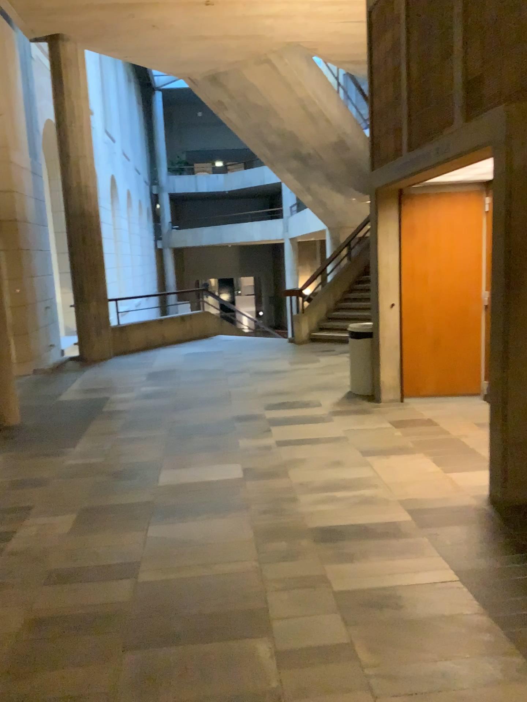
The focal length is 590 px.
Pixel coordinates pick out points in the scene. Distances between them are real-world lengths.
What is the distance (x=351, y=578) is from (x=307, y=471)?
1382 mm

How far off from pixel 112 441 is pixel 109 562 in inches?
81.4

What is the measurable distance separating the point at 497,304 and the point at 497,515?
47.1 inches

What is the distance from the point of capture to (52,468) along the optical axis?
4.37 meters

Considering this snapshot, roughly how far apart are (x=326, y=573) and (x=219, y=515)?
88 centimetres

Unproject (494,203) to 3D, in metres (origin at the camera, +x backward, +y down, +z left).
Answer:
(-3.25, -0.78, -1.29)

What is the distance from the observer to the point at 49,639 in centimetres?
240

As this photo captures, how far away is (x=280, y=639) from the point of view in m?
2.35

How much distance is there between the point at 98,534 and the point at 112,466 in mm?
1125

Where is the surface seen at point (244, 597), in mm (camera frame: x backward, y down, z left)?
(-2629, 1142, 81)

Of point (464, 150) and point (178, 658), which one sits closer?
point (178, 658)

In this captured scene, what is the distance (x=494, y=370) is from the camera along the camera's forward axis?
11.2 ft

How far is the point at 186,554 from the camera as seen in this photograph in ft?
9.93

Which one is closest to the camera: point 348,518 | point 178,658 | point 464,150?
point 178,658

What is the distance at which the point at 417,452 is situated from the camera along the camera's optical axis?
4398 millimetres

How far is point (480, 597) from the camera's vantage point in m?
2.55

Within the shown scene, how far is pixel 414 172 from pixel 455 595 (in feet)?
10.2

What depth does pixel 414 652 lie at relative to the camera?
222 cm

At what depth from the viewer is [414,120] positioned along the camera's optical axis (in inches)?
194

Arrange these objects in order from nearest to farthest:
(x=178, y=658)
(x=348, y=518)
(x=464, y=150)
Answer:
(x=178, y=658)
(x=348, y=518)
(x=464, y=150)

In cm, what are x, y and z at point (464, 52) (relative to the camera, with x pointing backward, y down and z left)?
(-423, -210, -145)
